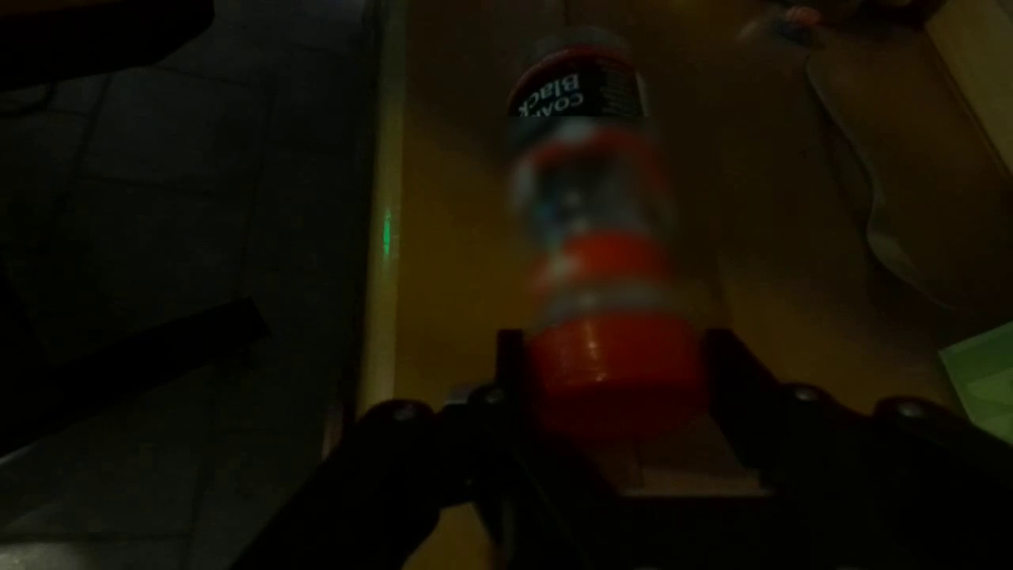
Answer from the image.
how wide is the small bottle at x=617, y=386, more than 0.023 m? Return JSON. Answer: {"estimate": true}
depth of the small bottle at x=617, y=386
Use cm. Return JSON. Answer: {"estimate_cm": 14.1}
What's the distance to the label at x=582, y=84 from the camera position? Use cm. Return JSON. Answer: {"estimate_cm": 18.9}
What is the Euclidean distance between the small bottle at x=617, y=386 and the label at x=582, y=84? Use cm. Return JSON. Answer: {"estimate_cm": 10.2}
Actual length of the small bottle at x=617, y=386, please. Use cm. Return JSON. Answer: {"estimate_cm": 13.6}
